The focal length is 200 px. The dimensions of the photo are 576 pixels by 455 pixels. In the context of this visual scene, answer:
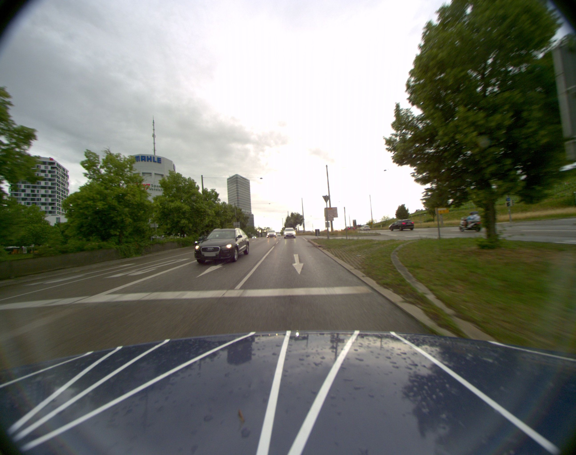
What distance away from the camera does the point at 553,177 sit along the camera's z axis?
19.8 ft

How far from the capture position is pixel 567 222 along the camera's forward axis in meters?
18.9

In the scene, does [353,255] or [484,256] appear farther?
[353,255]

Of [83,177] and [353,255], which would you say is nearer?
[353,255]

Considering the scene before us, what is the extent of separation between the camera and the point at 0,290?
7764mm

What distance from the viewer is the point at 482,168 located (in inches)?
254

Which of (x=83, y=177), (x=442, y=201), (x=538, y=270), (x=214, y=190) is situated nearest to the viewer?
(x=538, y=270)

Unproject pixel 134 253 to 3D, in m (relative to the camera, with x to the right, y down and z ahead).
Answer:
(-11.62, 1.80, 15.19)

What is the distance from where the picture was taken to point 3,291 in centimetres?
760

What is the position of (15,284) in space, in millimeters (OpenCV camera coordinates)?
(-11140, 2229, 8244)

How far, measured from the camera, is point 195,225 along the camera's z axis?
25478mm

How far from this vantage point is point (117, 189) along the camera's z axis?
14958 mm

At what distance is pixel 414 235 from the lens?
682 inches

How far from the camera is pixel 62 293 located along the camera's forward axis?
20.8ft

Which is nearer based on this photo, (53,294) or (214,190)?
(53,294)

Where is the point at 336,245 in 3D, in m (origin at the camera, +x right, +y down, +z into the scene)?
(3.27, 1.10, 13.88)

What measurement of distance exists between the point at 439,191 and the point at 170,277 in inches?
428

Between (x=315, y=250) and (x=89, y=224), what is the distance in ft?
51.7

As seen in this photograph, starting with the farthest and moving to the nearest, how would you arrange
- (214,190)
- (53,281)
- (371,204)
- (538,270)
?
(371,204), (214,190), (53,281), (538,270)

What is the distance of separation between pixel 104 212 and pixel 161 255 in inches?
202

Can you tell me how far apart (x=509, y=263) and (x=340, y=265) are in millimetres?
4875

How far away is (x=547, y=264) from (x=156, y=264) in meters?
15.5

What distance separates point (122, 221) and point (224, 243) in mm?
10472
